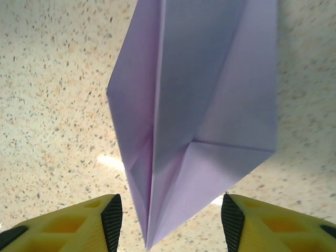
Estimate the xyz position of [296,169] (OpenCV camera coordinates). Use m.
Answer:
(0.086, 0.028, 0.137)

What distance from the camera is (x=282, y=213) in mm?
70

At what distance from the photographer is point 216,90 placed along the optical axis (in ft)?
0.449

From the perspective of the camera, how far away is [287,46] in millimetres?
129

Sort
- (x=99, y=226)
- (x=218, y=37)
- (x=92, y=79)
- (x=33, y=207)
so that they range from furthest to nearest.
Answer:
(x=33, y=207), (x=92, y=79), (x=218, y=37), (x=99, y=226)

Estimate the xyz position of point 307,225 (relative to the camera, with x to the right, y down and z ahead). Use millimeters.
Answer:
(43, 30, 63)

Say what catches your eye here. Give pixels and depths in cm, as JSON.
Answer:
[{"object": "plane", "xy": [194, 105], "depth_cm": 13.7}]

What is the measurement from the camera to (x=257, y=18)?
12.7 cm

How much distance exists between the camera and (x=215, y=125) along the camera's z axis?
13.8 centimetres

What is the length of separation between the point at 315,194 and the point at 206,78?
107 mm

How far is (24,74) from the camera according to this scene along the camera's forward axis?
18.7 cm

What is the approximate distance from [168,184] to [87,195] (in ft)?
0.280

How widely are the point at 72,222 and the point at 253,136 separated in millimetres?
107

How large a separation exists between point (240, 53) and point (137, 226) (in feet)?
0.515

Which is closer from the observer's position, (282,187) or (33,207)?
(282,187)

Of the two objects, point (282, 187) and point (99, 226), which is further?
point (282, 187)

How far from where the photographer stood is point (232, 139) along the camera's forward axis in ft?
0.435

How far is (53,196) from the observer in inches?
7.73
